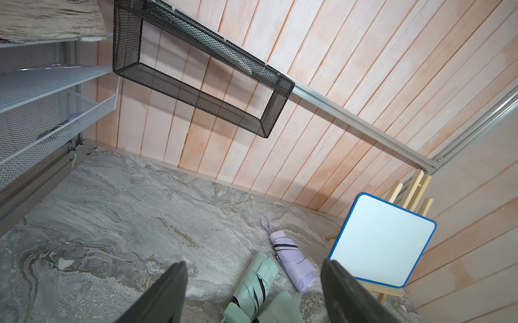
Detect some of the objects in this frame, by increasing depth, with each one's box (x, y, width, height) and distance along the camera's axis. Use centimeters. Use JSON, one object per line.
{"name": "green folded umbrella", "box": [222, 253, 57, 70], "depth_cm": 39.0}
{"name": "small whiteboard", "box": [328, 193, 109, 95], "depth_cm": 47.0}
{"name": "purple folded umbrella", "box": [261, 215, 56, 78], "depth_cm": 47.2}
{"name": "wooden easel", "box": [326, 170, 107, 134], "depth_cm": 47.8}

